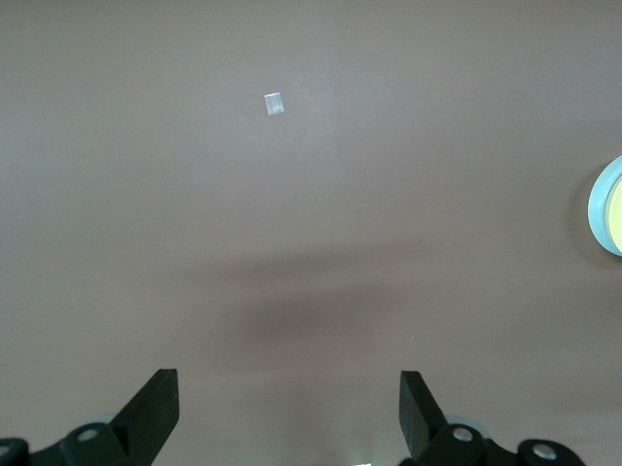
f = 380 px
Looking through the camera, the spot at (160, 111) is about 56.3 cm away.
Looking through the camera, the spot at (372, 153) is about 58.2 cm away.
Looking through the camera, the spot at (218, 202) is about 58.8 cm away.
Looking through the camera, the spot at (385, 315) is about 62.6 cm away.
